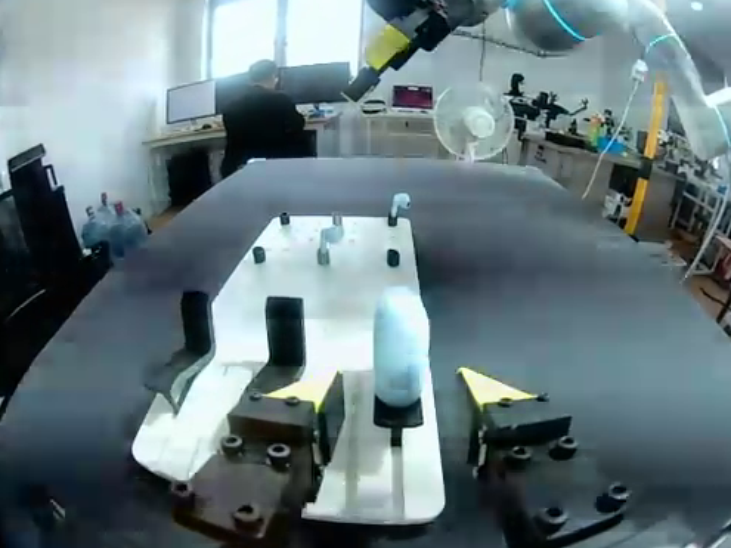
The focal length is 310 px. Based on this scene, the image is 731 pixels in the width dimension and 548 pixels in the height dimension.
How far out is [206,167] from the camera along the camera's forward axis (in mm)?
2641

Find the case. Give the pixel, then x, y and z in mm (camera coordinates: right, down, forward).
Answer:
[399, 338], at (13, 25, 116)

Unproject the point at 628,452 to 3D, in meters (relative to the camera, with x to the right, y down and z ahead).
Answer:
(0.138, 0.103, 0.102)

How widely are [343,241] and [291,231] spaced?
62 millimetres

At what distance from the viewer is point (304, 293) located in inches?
9.11

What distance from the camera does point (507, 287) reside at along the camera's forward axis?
24.1 centimetres

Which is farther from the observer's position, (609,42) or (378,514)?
(609,42)

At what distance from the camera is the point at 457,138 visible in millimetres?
1109

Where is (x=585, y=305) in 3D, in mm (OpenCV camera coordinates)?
(184, 29, 214)

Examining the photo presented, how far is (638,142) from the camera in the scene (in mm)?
1810

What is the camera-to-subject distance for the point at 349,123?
245.2 cm

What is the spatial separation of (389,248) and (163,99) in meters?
3.174

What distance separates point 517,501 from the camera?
47 mm

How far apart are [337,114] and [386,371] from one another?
264.3 centimetres

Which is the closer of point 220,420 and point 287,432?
point 287,432

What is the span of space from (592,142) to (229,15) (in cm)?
329.5

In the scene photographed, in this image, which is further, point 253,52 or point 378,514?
point 253,52

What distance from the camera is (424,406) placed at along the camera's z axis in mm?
149
